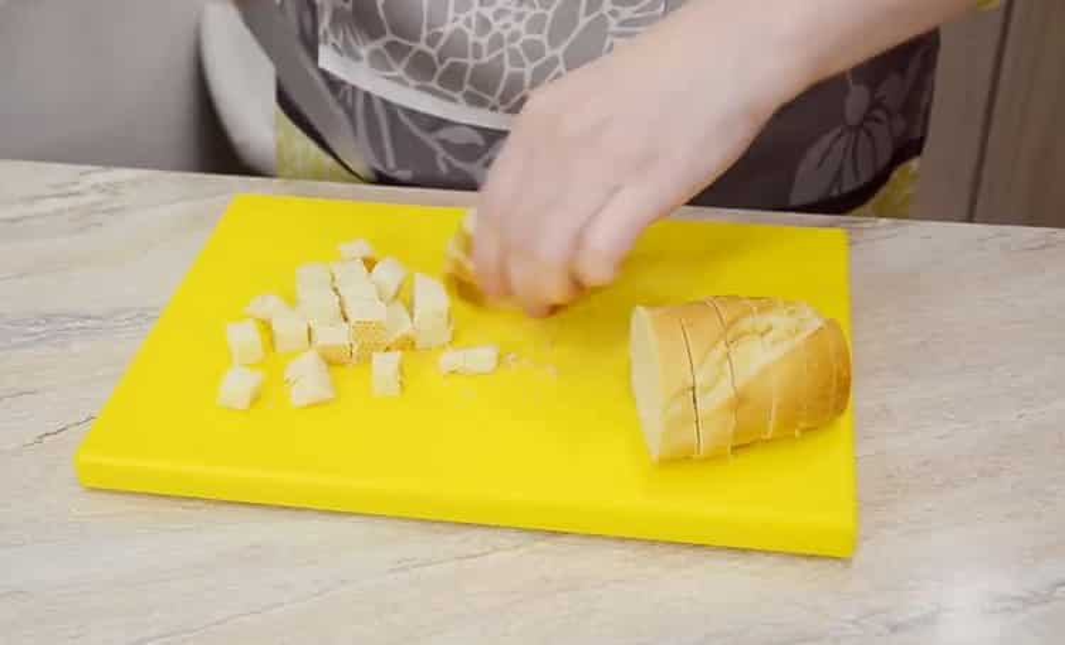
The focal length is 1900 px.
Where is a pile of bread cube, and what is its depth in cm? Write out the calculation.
Pixel: (345, 328)
Endpoints: (229, 348), (450, 311)
Apparent span = √((450 − 229)² + (348 − 311)²) = 224 px
Actual span ≈ 12.7 cm
Distance from the camera = focal length × actual span ÷ apparent span = 1900 × 12.7 ÷ 224 = 107.7 cm
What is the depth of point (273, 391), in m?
1.05
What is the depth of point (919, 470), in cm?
100.2
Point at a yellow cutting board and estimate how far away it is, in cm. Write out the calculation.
Pixel: (479, 422)
Endpoints: (121, 382), (848, 416)
Apparent span = √((848 − 121)² + (416 − 382)²) = 728 px
Actual span ≈ 39.3 cm
Distance from the camera = focal length × actual span ÷ apparent span = 1900 × 39.3 ÷ 728 = 102.6 cm
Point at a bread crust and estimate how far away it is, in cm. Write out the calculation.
Pixel: (743, 370)
Endpoints: (635, 375), (848, 367)
Apparent span = √((848 − 635)² + (375 − 367)²) = 213 px
Actual span ≈ 11.2 cm
Distance from the camera = focal length × actual span ÷ apparent span = 1900 × 11.2 ÷ 213 = 99.9 cm
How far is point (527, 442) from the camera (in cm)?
101.5
